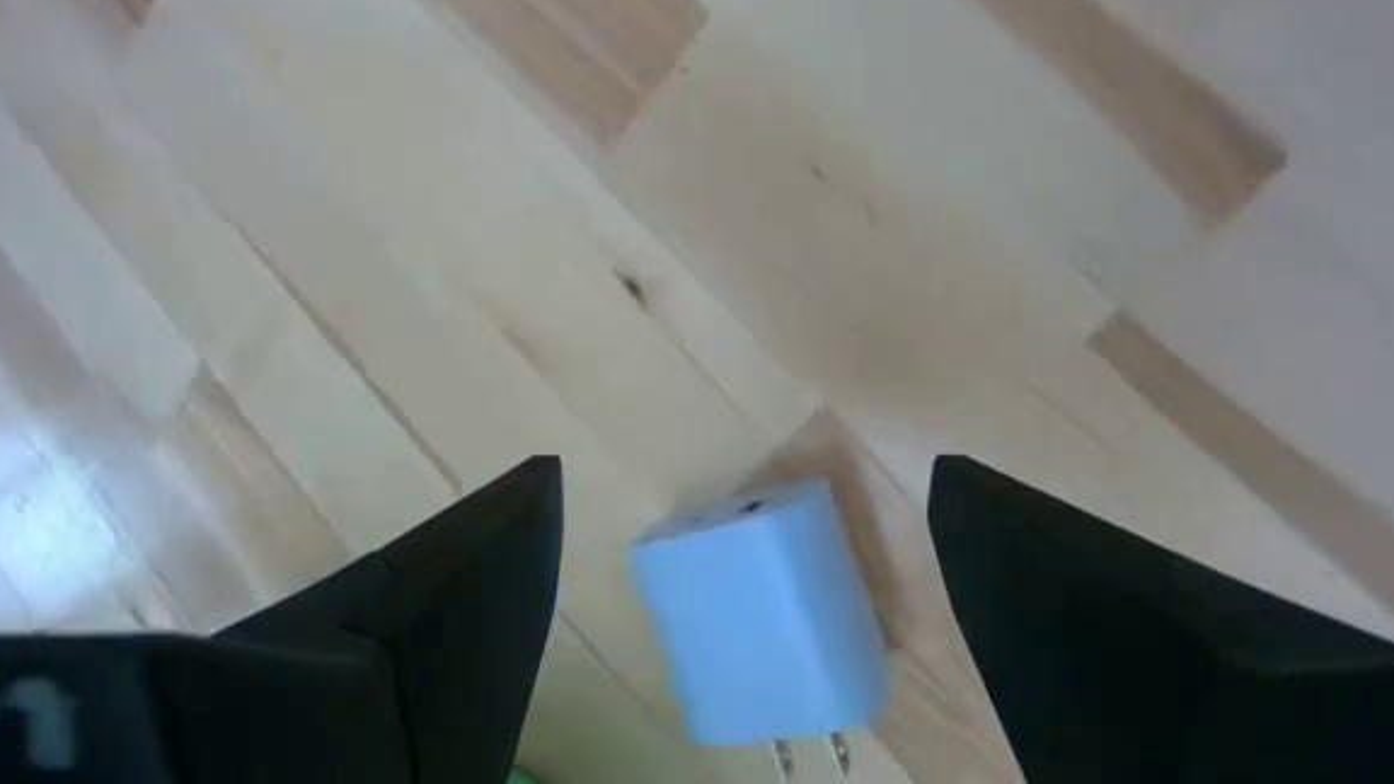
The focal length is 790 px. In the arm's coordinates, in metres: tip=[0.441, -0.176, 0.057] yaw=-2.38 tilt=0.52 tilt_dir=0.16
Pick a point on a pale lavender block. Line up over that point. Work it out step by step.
Pale lavender block: pixel (761, 618)
Spot straight below the gripper: (853, 431)
Gap right in the image: about -0.011 m
Gap up in the image: about -0.032 m
Image right, in the arm's axes = (cos(yaw), sin(yaw)) = (cos(-2.38), sin(-2.38)) = (-0.724, -0.690)
Image up, in the arm's axes = (-sin(yaw), cos(yaw)) = (0.690, -0.724)
Move = gap right * image right + gap up * image up = -0.011 * (-0.724, -0.690) + (-0.032) * (0.690, -0.724) = (-0.014, 0.031) m
Goal = tip + move = (0.441, -0.176) + (-0.014, 0.031) = (0.427, -0.145) m
Distance to move = sqrt((-0.014)^2 + 0.031^2) = 0.034 m
Already lined up (within 0.02 m)? 0.034 >= 0.02, so no
